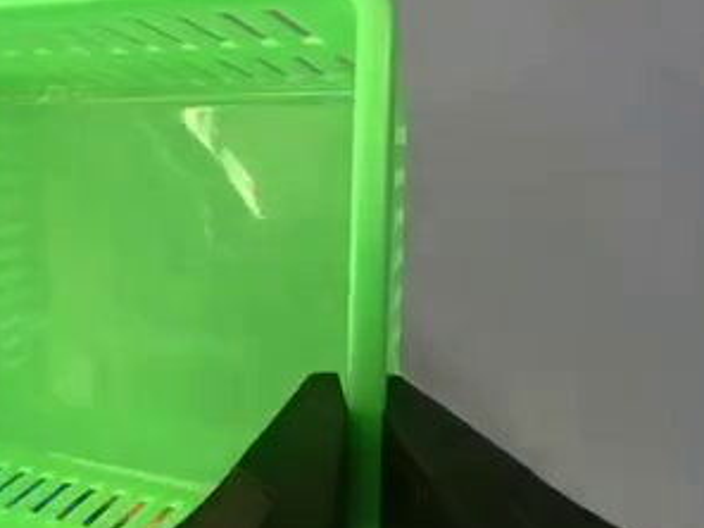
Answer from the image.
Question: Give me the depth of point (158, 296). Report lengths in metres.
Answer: 0.177 m.

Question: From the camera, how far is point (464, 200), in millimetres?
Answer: 277 mm.

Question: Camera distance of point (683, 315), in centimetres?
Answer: 25.7 cm.

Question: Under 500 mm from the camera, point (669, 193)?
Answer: Yes.

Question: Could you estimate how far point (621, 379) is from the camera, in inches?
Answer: 10.7 in.

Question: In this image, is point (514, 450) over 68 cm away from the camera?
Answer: No.

